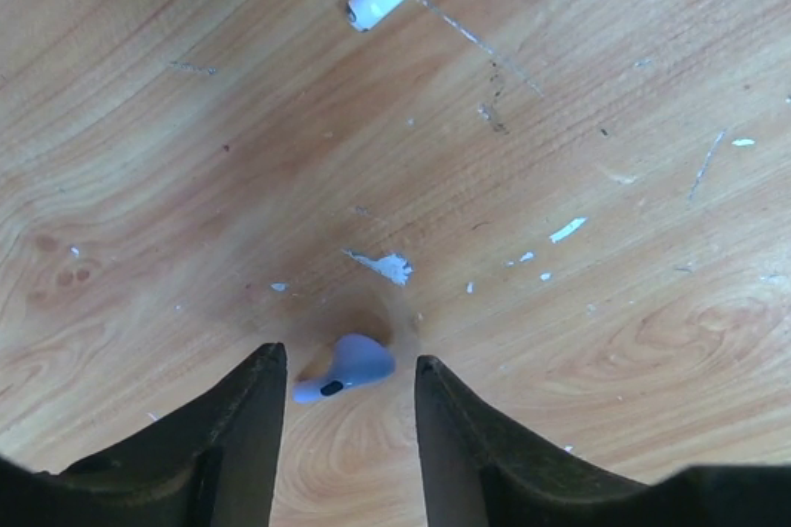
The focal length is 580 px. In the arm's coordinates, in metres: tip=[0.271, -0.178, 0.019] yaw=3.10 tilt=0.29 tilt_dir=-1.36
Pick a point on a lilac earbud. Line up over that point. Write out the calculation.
Lilac earbud: at (364, 362)
Spot straight below the gripper: (346, 359)
Gap right in the picture ≈ 0.004 m
Gap up in the picture ≈ 0.000 m
Picture right, in the arm's axes = (cos(yaw), sin(yaw)) = (cos(3.10), sin(3.10)) = (-0.999, 0.042)
Picture up, in the arm's axes = (-sin(yaw), cos(yaw)) = (-0.042, -0.999)
Move = gap right · picture right + gap up · picture up = 0.004 · (-0.999, 0.042) + 0.000 · (-0.042, -0.999) = (-0.004, 0.000) m
Goal = tip + move = (0.271, -0.178) + (-0.004, 0.000) = (0.267, -0.178) m
Distance to move = √((-0.004)² + 0.000²) = 0.004 m
Lined up already (within 0.02 m)? 0.004 < 0.02, so yes
